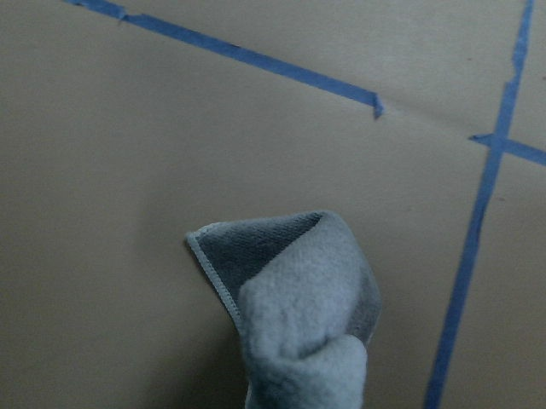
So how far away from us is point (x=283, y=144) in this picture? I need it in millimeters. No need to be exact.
259 mm

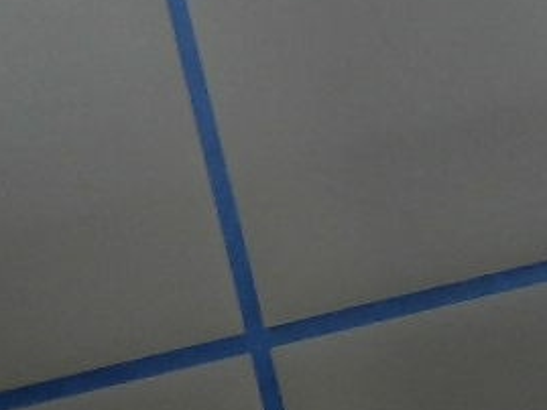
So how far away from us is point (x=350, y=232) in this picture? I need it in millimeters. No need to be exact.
447 mm

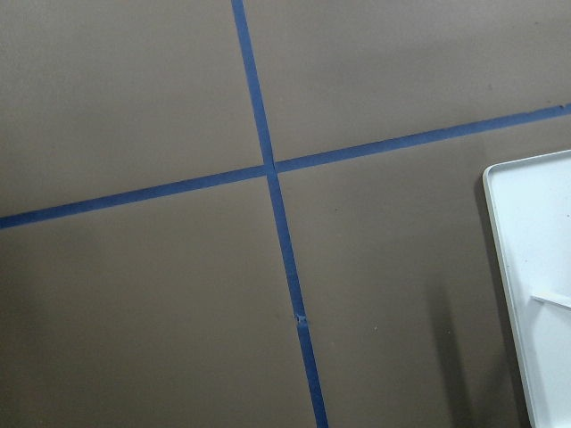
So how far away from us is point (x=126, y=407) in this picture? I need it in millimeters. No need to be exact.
355 mm

